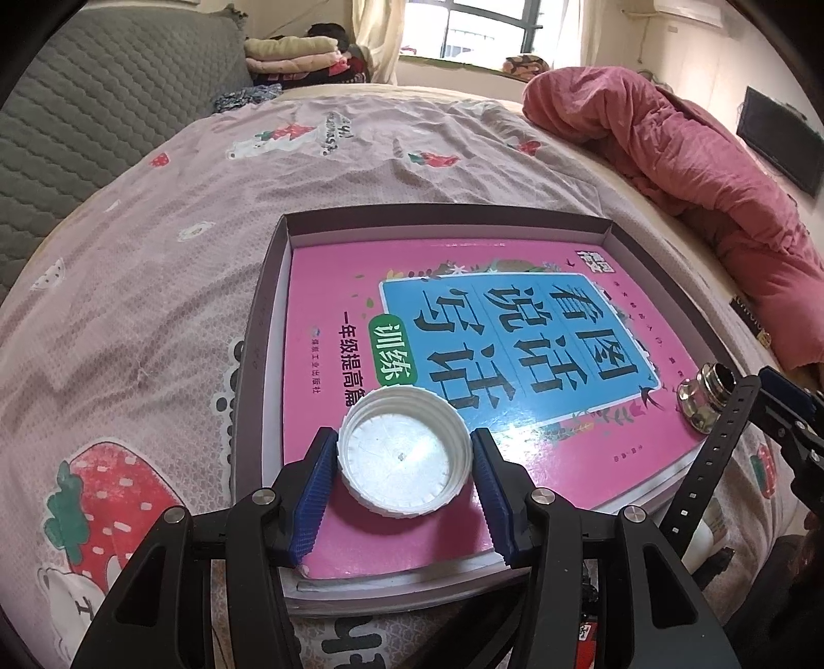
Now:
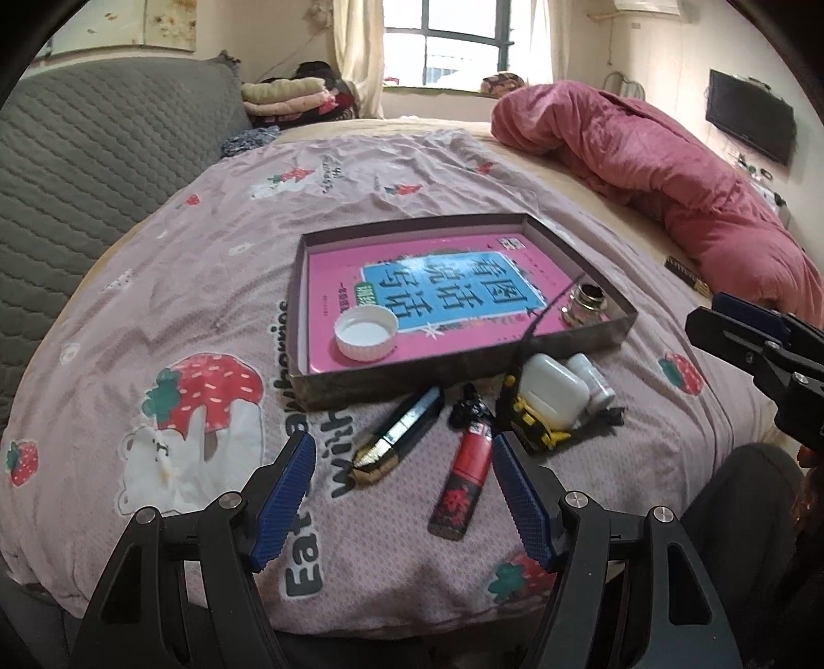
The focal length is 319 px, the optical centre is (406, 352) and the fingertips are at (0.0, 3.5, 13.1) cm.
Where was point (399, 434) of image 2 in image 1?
out of view
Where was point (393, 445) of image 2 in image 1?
out of view
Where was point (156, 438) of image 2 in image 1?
[72, 591]
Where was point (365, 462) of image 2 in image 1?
out of view
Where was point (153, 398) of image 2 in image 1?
[57, 513]
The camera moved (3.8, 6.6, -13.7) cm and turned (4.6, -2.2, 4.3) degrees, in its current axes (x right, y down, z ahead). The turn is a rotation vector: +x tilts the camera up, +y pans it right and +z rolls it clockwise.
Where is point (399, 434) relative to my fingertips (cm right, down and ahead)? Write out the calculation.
In image 1: out of view, so can't triangulate
Depth ≈ 19.1 cm
Right of the camera = (x − centre x) × depth / focal length = (399 − 406) × 19.1 / 319 = -0.4 cm
Down from the camera = (y − centre y) × depth / focal length = (434 − 352) × 19.1 / 319 = 4.9 cm
From the fingertips = (right, down, depth) − fingertips = (-0.4, 4.9, 19.1) − (0.0, 3.5, 13.1) = (-0.4, 1.4, 6.0) cm
Would the fingertips close on that exact spot? no
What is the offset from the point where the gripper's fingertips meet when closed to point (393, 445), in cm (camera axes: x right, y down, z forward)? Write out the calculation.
In image 1: out of view, so can't triangulate
Depth ≈ 18.5 cm
Right of the camera = (x − centre x) × depth / focal length = (393 − 406) × 18.5 / 319 = -0.8 cm
Down from the camera = (y − centre y) × depth / focal length = (445 − 352) × 18.5 / 319 = 5.4 cm
From the fingertips = (right, down, depth) − fingertips = (-0.8, 5.4, 18.5) − (0.0, 3.5, 13.1) = (-0.8, 1.9, 5.4) cm
Would the fingertips close on that exact spot? no
